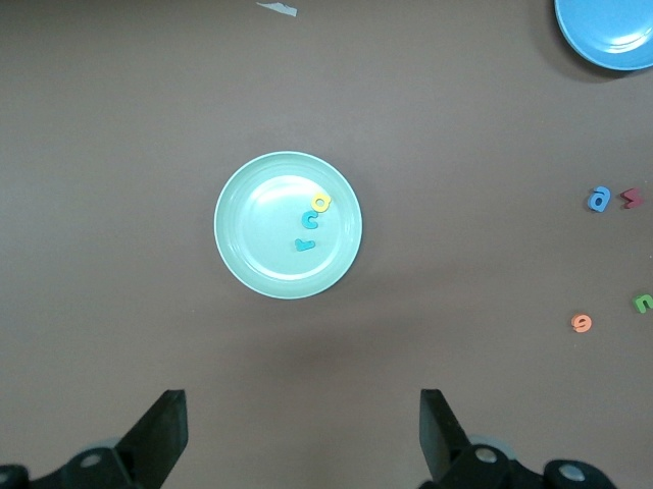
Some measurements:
Can you tell how far point [285, 102] is from the camera (millimeters)?
about 535 millimetres

Tell me the distance between the camera and the green plate at [245, 255]. (in millimeters)
about 548 millimetres

point [558, 31] further than 380 millimetres from cam
Reply YES or NO.
YES

